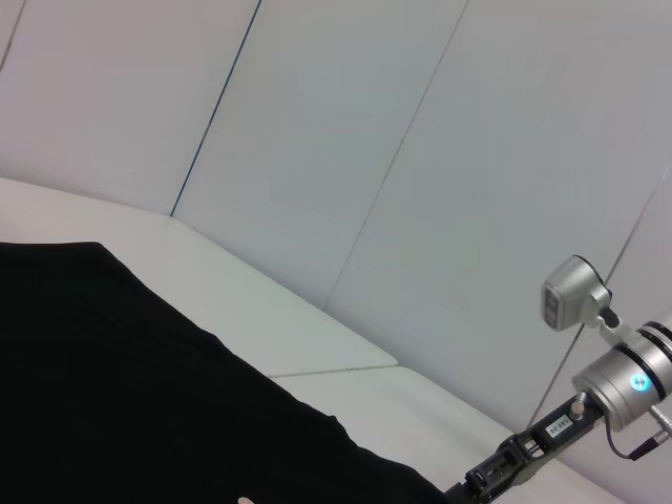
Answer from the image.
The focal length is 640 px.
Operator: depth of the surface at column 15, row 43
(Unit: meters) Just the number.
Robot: 0.94
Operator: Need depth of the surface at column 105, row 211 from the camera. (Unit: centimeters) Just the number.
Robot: 108
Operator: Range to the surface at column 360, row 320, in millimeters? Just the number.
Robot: 1090
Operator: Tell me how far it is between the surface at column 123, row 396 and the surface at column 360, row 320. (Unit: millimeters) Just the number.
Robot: 614
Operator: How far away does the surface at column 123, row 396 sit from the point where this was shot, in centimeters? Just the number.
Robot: 52
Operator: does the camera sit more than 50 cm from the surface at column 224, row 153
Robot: Yes.
